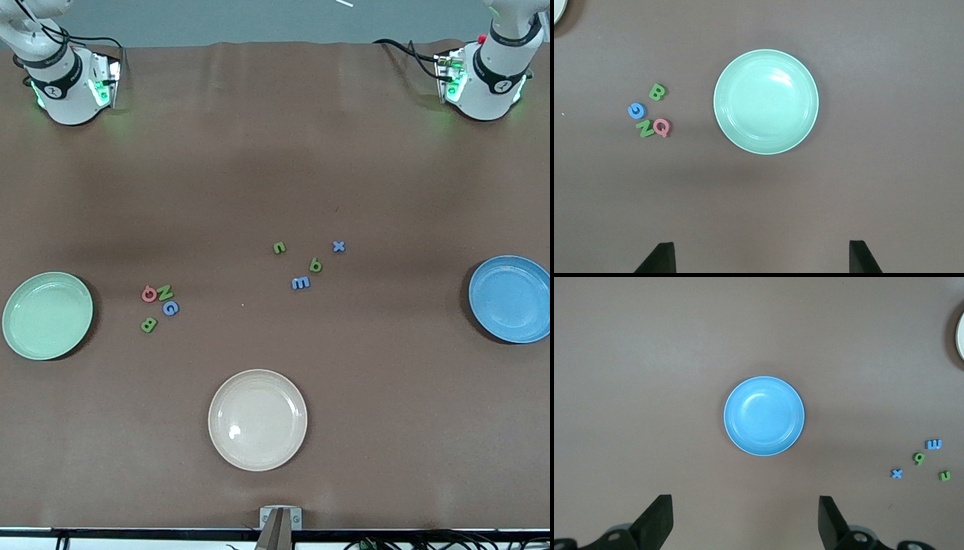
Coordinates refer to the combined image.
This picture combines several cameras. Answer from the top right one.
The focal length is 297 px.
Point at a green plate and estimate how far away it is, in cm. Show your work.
Position in the image: (765, 101)
Opposite edges: (713, 101), (818, 101)
Size in pixels = 818 - 713 = 105 px
Physical size ≈ 19.9 cm
Distance from the camera = focal length · physical size / size in pixels = 297 · 19.9 / 105 = 56.3 cm
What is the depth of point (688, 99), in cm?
58.6
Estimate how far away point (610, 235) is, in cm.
65.1
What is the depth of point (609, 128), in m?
0.60
